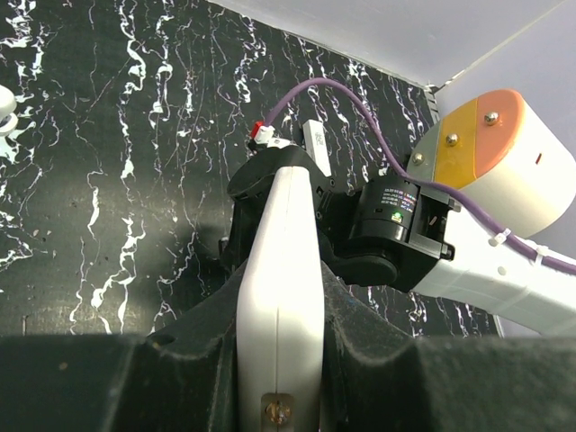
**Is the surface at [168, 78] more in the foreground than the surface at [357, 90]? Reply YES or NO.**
YES

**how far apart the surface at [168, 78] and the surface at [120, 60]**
I get 68 millimeters.

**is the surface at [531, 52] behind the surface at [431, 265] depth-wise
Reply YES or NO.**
YES

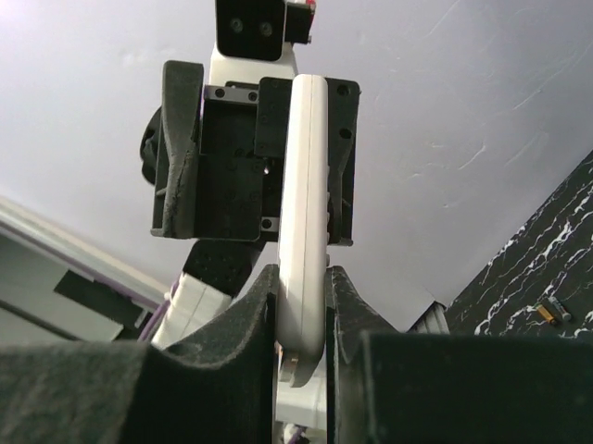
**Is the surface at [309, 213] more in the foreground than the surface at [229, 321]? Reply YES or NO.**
NO

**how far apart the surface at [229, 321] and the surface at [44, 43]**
I get 780 millimeters.

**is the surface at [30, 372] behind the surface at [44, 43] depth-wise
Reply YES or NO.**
NO

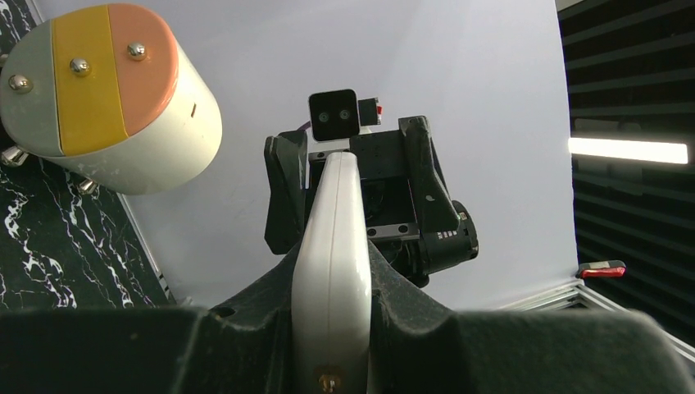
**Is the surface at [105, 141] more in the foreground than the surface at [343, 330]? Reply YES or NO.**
NO

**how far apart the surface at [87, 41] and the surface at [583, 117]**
I get 2669 millimeters.

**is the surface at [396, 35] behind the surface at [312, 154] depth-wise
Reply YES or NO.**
YES

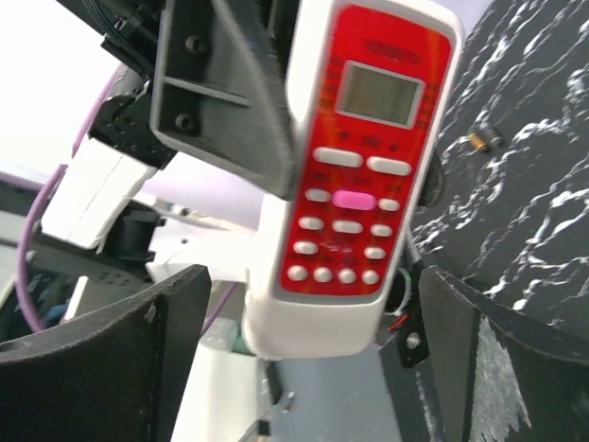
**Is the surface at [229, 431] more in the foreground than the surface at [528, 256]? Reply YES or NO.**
NO

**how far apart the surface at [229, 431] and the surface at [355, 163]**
I get 2588 millimeters.

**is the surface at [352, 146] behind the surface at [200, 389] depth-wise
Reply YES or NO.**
NO

